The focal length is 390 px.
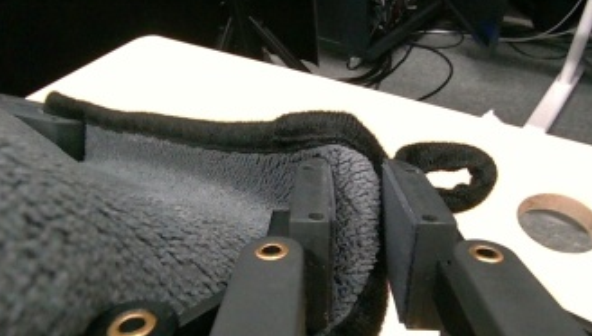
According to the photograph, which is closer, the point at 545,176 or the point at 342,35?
the point at 545,176

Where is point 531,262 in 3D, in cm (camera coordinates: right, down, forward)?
(14.0, 5.6, 22.1)

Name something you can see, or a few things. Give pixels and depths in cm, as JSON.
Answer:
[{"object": "towel", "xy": [78, 224], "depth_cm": 6.4}]

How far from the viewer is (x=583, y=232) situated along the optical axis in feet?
0.751

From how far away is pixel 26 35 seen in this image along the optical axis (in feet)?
3.448

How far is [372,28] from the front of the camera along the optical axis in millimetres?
1515

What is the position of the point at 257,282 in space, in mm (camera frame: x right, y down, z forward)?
(-6, 18, 61)

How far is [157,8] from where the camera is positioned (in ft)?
4.237

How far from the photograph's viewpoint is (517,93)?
1.356 metres

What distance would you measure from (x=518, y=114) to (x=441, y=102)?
0.261 meters

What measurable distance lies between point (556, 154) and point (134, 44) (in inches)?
20.45

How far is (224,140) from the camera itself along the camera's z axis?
0.132m

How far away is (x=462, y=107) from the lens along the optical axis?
134.8 cm

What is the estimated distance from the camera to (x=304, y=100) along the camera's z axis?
1.265 ft

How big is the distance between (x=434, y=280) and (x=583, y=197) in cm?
24.0

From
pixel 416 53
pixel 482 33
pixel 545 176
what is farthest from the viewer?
pixel 416 53

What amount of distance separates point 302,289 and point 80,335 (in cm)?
3.2

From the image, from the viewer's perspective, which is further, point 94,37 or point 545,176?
point 94,37
